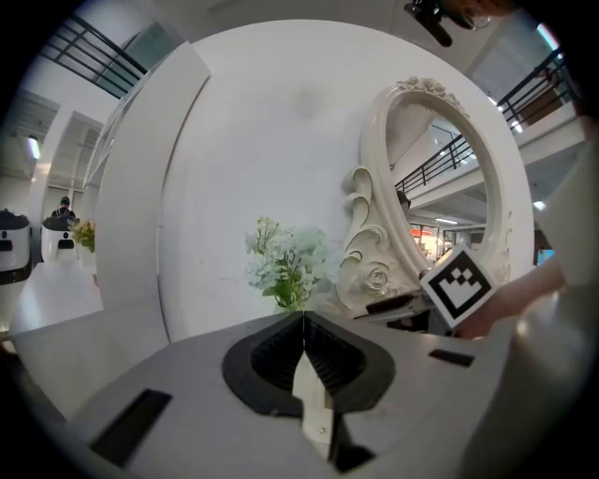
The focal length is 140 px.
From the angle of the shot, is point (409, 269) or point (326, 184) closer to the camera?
point (409, 269)

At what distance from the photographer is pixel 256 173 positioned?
0.361m

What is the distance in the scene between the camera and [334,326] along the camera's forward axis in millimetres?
78

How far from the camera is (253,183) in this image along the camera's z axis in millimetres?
362

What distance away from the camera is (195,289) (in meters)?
0.385

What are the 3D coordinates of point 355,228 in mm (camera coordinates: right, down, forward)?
(112, -22, 278)

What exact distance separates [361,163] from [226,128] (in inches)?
17.97

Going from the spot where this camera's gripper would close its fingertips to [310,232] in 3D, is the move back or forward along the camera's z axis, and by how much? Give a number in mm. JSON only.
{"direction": "forward", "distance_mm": 98}

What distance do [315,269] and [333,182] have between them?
0.826 feet

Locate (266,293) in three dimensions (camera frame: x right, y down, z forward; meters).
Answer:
(-0.051, 0.079, 0.197)

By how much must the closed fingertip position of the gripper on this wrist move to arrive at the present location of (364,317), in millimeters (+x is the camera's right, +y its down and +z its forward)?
(89, 65, 77)

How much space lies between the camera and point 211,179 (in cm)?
38.2

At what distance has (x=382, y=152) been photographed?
0.833 ft

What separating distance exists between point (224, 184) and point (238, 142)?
146 mm

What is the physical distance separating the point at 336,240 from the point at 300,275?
18.8cm

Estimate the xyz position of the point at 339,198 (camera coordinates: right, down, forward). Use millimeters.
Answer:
(94, -100, 331)

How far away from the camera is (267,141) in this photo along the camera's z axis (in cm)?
35.8

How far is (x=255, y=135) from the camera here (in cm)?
36.4

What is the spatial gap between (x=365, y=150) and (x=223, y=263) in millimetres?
467

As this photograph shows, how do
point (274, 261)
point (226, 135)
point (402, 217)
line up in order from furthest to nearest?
point (226, 135)
point (402, 217)
point (274, 261)

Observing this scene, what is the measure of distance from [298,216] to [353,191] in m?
0.145

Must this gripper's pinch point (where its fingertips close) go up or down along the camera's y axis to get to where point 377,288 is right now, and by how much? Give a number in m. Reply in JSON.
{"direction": "down", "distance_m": 0.042}

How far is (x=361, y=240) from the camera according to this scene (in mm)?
274

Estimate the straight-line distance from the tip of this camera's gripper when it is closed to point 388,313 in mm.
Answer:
140

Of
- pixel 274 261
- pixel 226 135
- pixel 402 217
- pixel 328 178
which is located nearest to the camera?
pixel 274 261

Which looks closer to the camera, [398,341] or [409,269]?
[398,341]
